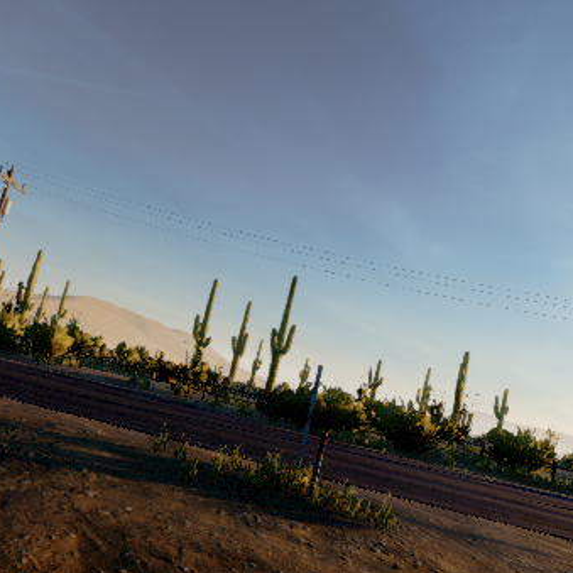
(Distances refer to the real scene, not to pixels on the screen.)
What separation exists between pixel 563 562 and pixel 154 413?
8420 mm

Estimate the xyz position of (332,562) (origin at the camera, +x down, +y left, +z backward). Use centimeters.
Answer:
(262, -40, -506)

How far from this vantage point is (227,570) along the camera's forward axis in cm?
409

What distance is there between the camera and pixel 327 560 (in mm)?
5065

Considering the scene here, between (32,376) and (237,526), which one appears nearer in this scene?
(237,526)

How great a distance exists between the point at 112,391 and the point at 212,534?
1155 centimetres

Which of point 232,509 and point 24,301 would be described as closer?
point 232,509

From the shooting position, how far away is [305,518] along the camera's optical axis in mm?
6282

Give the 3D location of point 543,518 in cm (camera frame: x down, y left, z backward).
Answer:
(452, -484, -1085)

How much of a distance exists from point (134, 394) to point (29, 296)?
37638 millimetres

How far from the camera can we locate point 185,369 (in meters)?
30.4

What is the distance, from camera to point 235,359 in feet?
214

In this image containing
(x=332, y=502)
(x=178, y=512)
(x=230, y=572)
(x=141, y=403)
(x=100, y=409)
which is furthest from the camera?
(x=141, y=403)

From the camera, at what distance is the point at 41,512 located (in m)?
4.21

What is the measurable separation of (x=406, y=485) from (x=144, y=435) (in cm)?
513

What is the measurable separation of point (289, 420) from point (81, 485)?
16.5m

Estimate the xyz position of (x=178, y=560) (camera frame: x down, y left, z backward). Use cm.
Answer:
(213, 86, -401)

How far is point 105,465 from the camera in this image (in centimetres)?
626

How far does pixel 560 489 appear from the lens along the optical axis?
2049cm

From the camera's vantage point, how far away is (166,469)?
7.07 metres

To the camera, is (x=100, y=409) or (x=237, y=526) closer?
(x=237, y=526)

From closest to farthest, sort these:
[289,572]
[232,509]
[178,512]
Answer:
[289,572] < [178,512] < [232,509]

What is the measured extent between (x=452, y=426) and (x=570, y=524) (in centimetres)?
2753
